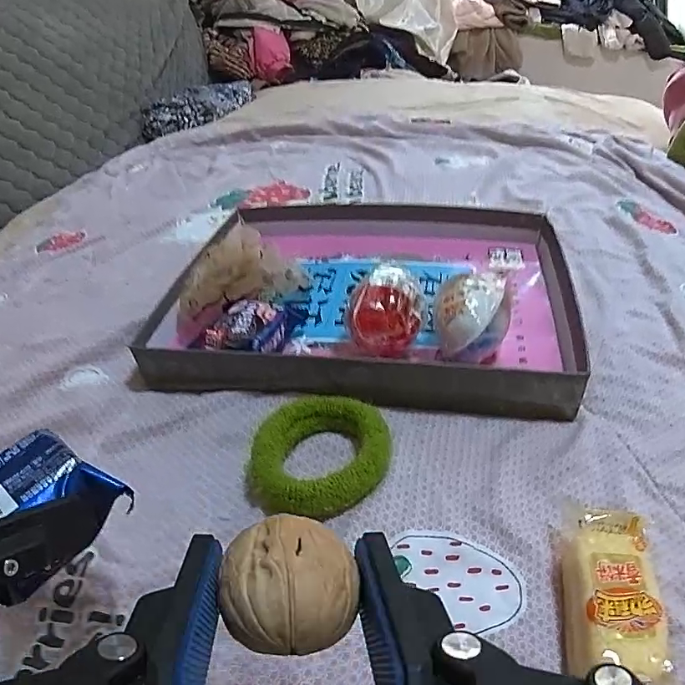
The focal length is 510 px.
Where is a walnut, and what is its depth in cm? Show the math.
Position in the image: (290, 586)
Edge pixels: (220, 585), (359, 585)
Apparent span = 359 − 220 = 139 px
Actual span ≈ 3.0 cm
Distance = focal length × actual span / apparent span = 510 × 3.0 / 139 = 11.0 cm
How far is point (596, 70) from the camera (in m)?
1.834
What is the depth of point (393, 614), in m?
0.086
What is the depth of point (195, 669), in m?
0.080
